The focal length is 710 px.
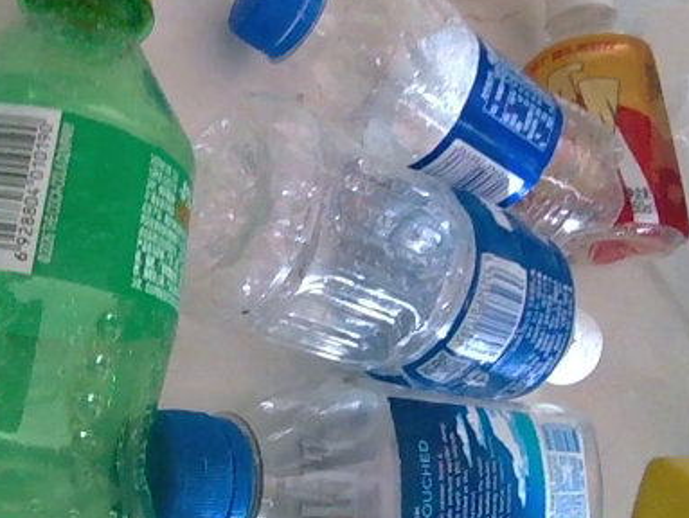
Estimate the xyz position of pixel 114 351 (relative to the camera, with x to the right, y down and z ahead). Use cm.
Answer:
(-4.1, 1.7, 12.4)

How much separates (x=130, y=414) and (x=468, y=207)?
118 millimetres

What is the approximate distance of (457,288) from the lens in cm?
19.6

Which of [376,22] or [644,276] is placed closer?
[376,22]

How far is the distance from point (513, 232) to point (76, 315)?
0.137 meters

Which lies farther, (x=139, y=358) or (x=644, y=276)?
(x=644, y=276)

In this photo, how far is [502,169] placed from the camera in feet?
0.793

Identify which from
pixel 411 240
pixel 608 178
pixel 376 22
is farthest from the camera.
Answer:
pixel 608 178

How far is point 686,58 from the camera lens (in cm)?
52.7

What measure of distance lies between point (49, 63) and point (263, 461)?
3.93 inches

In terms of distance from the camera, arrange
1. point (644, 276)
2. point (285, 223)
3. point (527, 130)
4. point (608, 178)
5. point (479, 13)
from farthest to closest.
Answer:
point (644, 276) → point (479, 13) → point (608, 178) → point (527, 130) → point (285, 223)

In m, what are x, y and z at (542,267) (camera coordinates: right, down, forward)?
(0.058, 0.002, 0.218)

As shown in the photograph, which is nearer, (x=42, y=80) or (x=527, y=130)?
(x=42, y=80)

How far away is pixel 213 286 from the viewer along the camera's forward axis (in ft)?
0.538

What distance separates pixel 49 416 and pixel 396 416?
0.288 feet

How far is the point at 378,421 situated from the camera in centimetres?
17.3

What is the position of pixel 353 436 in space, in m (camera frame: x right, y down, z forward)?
(0.002, 0.042, 0.171)

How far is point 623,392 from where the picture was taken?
36.3cm

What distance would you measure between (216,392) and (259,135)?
7.8cm

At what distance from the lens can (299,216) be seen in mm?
165

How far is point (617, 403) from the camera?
0.357m

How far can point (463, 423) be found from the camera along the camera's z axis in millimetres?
192

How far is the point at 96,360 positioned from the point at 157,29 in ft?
0.423
